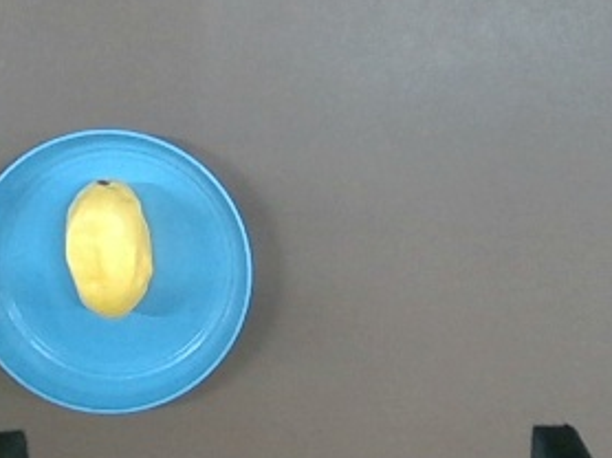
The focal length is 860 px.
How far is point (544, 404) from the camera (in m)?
0.622
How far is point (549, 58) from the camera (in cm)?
61.0
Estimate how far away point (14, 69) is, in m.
0.598
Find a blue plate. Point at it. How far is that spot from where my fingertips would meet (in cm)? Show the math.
Where the fingertips would meet: at (281, 443), depth ≈ 16.4 cm
Blue plate: at (91, 362), depth ≈ 60.2 cm
Forward = object depth − fingertip depth = 60.2 − 16.4 = 43.8 cm
Right of the fingertips ≈ -16.4 cm
Down from the fingertips ≈ 10.2 cm
Straight-line distance = √(forward² + right² + down²) = √(43.8² + (-16.4)² + 10.2²) = 47.9 cm
